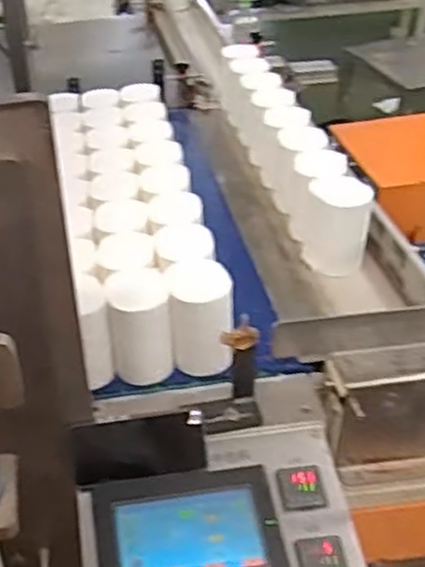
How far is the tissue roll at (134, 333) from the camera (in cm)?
96.6
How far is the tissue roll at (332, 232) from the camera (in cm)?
110.5
